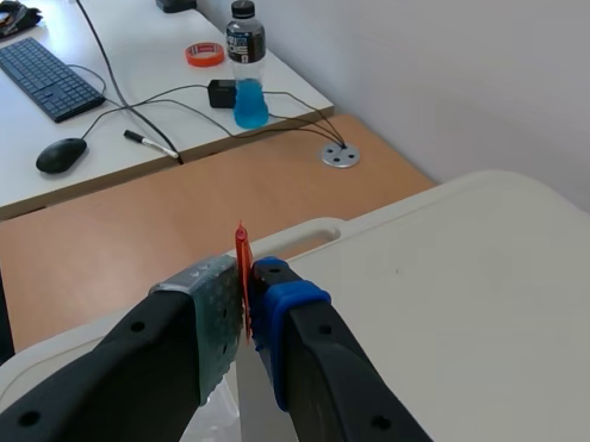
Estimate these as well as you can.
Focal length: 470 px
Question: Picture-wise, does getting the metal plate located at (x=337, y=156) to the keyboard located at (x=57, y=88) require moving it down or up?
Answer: Up.

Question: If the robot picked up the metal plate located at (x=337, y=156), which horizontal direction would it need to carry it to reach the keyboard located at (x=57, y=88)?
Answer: Left.

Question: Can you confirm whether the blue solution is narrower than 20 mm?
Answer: No.

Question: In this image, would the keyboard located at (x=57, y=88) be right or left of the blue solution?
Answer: Left.

